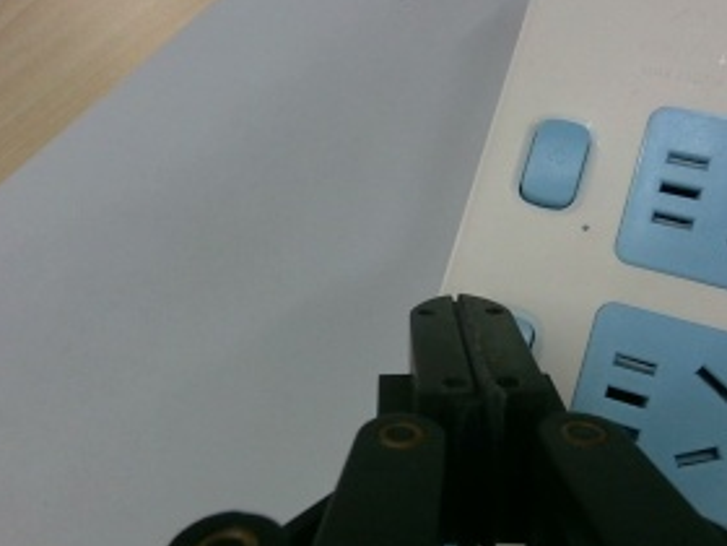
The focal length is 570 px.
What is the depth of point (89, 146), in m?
0.182
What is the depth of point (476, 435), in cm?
7.6
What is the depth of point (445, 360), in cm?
8.3
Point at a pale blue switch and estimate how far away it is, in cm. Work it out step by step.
Pixel: (554, 165)
Edges: (543, 207), (566, 124)
Size in pixels = √((566 - 543)² + (207 - 124)²) = 86 px
True size ≈ 1.8 cm
Depth = focal length · true size / size in pixels = 570 · 1.8 / 86 = 11.9 cm
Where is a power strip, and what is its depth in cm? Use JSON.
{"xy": [650, 237], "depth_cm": 11.1}
